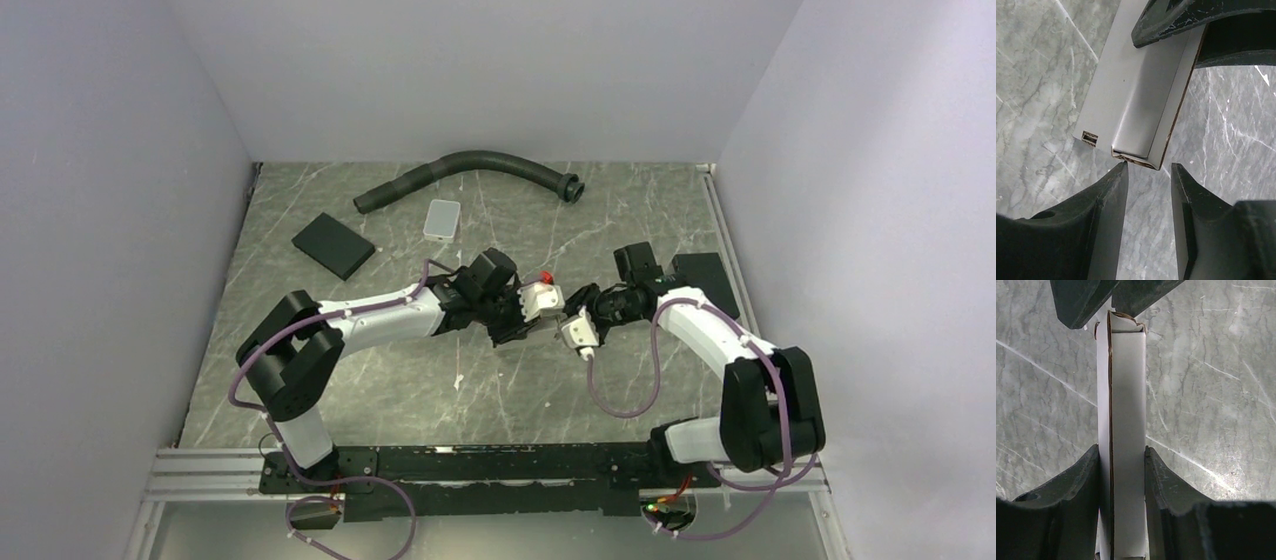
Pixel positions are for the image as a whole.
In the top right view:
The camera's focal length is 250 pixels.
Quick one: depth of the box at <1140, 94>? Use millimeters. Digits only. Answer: 144
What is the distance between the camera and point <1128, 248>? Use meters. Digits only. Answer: 0.266
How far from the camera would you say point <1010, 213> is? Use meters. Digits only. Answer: 0.196
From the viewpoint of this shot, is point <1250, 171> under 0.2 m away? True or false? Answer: False.
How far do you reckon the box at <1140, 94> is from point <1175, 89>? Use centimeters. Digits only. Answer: 2.0
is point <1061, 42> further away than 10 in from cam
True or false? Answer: False.
